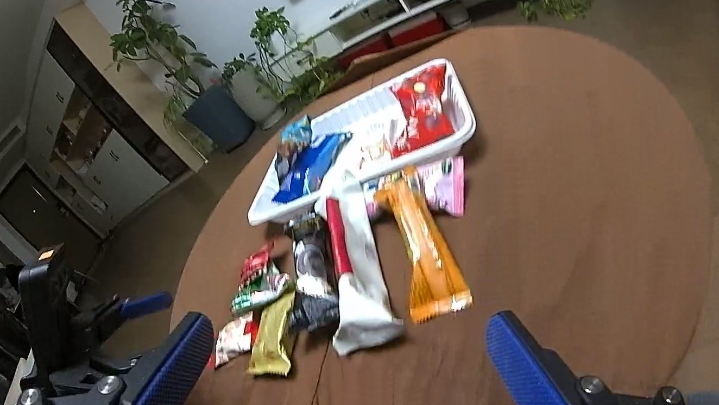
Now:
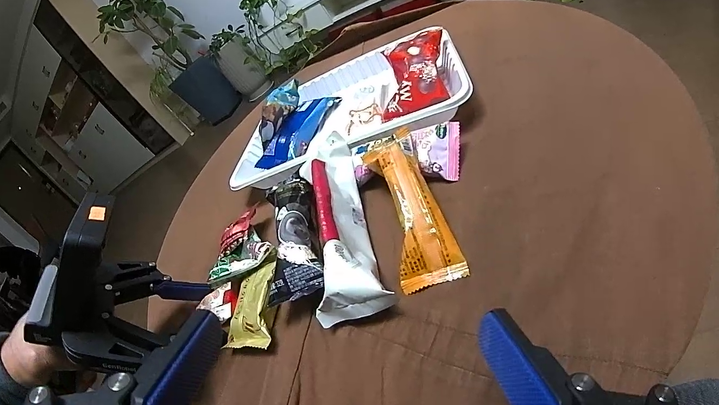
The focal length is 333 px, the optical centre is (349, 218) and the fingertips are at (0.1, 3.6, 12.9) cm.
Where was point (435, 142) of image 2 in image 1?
[441, 177]
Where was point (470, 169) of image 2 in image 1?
[474, 203]
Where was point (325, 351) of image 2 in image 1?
[340, 376]
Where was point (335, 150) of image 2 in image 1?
[347, 188]
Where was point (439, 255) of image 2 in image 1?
[445, 286]
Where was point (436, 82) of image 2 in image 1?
[442, 118]
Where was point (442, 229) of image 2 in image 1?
[447, 261]
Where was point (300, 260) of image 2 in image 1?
[317, 292]
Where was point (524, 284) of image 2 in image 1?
[525, 310]
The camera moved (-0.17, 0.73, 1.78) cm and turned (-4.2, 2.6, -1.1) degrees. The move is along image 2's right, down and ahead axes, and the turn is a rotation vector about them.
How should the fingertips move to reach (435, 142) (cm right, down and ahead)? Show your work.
Match in image 1: (441, 177)
Lens distortion: too large to triangulate
Depth by eye ≈ 23.5 cm
Right of the camera ≈ 6.4 cm
Down from the camera ≈ -5.6 cm
From the fingertips = (right, down, depth) - fingertips = (6.4, -5.6, 23.5) - (0.1, 3.6, 12.9) = (6.3, -9.2, 10.6) cm
If I closed now, would that point be between the fingertips? no
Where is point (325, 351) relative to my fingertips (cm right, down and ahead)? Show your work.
Match in image 1: (340, 376)
Lens distortion: small
With the camera's turn undone = (340, 376) rotated by (4.2, -2.6, 1.1) degrees = (323, 347)
Shift in y = 347 - 351 = -4 px, too small to triangulate
Depth by eye ≈ 19.8 cm
Right of the camera ≈ -1.5 cm
Down from the camera ≈ 8.4 cm
From the fingertips = (right, down, depth) - fingertips = (-1.5, 8.4, 19.8) - (0.1, 3.6, 12.9) = (-1.6, 4.8, 6.9) cm
If I closed now, would that point be between the fingertips? no
